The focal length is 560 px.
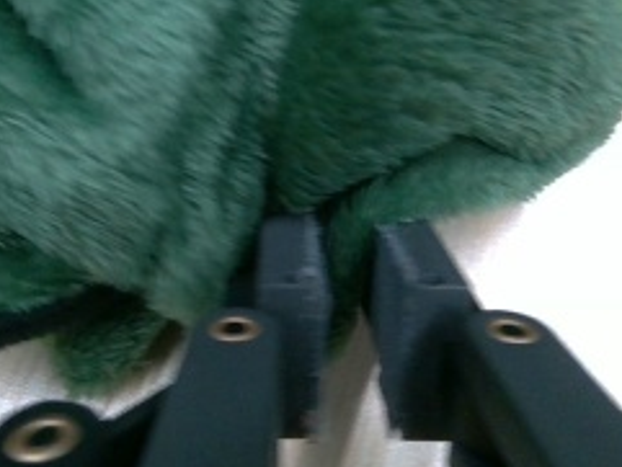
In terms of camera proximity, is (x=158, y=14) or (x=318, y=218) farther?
(x=318, y=218)

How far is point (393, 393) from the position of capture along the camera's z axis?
0.265 feet

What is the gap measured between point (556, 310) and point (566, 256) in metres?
0.013

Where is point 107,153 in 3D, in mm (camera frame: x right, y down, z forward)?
(-29, -11, 77)

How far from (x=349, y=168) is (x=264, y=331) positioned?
0.030m

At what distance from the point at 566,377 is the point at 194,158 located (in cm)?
5.6

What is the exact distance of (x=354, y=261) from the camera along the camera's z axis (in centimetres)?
9.4

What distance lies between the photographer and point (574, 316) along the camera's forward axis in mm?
118

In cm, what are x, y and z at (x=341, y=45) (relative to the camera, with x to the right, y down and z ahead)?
(0.4, -2.8, 8.1)

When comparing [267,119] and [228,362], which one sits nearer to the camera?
[228,362]

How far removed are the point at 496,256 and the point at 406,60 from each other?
5.8 centimetres

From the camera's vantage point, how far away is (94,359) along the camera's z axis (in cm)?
9.1

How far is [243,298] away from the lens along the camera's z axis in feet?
0.280

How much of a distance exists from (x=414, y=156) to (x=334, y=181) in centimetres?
1.3

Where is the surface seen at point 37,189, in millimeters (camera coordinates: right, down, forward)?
(-37, -6, 75)

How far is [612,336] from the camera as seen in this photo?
0.116 m

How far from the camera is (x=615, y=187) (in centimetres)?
12.9

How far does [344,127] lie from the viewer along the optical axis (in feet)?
0.276

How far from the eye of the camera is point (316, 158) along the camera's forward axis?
8.7 cm
